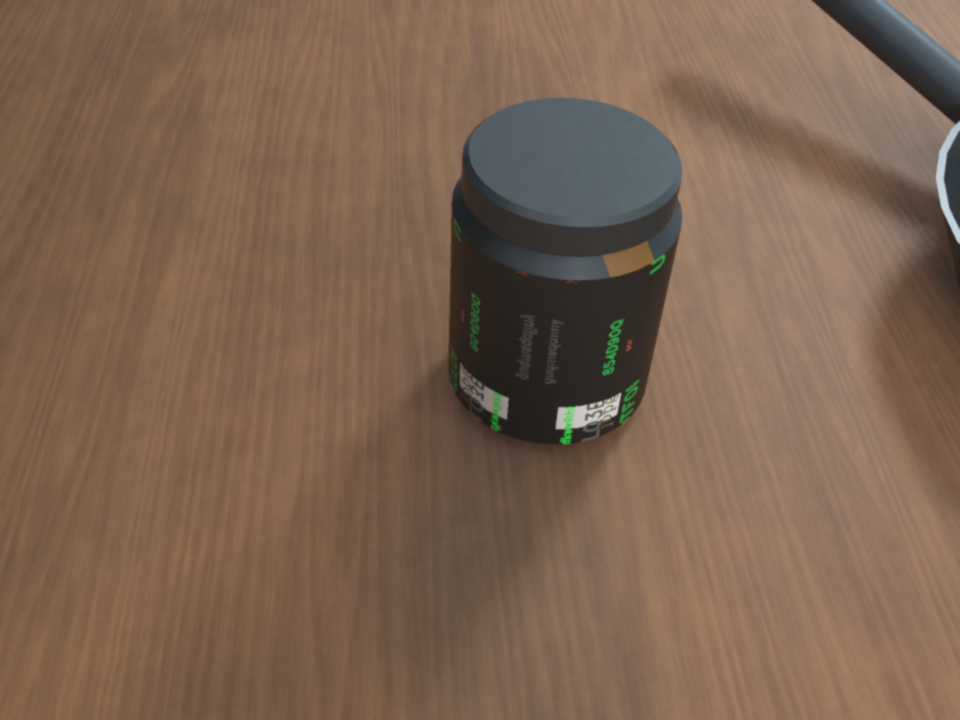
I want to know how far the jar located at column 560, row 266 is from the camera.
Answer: It's roughly 31.6 centimetres from the lens.
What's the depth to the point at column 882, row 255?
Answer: Estimated at 46.4 centimetres.
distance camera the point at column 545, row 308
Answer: It's about 32.6 centimetres away.
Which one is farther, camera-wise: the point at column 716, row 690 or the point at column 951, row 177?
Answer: Looks like the point at column 951, row 177.
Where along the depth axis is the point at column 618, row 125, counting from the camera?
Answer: Roughly 34.1 centimetres.
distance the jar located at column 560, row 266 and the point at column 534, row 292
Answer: Approximately 1.2 centimetres.
